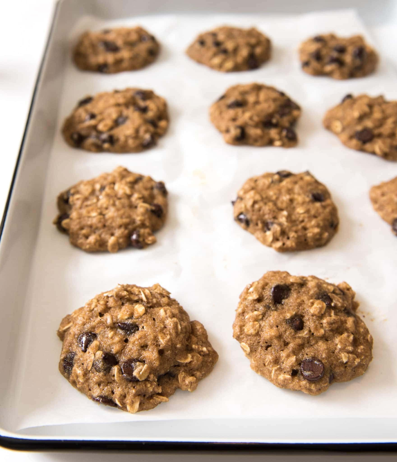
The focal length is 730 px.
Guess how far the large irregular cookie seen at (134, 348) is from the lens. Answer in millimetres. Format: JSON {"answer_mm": 341}
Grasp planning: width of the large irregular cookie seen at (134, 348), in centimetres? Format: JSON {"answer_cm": 7.2}
